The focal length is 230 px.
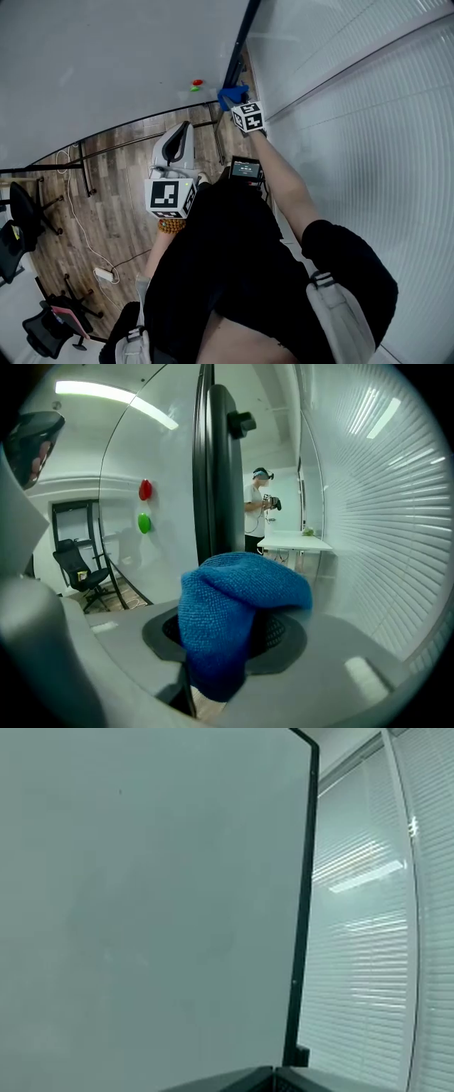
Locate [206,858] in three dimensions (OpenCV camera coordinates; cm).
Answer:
(-2.5, -6.2, 28.9)

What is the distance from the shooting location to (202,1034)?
0.814 ft

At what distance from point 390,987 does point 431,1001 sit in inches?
5.40

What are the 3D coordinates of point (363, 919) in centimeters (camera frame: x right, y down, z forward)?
(48.7, 2.2, 75.2)

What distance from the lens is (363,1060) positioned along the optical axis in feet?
1.886

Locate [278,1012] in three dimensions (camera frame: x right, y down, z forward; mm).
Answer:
(65, 135, 283)

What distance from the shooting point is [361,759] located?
0.933m

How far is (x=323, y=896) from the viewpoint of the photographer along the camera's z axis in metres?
0.975

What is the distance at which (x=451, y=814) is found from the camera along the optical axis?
514mm

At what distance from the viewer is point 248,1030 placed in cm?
26.5

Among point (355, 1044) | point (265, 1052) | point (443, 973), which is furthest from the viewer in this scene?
point (355, 1044)

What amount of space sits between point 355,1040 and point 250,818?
2.472 feet

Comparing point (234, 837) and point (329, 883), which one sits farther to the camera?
point (329, 883)

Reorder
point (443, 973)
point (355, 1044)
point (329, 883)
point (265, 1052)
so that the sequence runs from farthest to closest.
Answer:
1. point (329, 883)
2. point (355, 1044)
3. point (443, 973)
4. point (265, 1052)

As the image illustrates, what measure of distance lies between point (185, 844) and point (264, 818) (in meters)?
0.126

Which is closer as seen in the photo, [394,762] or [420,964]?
[420,964]

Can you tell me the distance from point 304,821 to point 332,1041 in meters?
0.767

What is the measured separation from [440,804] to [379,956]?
0.558 metres

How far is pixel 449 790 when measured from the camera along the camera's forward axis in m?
0.523

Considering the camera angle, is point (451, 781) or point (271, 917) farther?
point (451, 781)

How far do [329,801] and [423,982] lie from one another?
97.5 centimetres

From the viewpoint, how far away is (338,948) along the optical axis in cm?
81.8

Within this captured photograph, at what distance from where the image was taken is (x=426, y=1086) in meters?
0.363
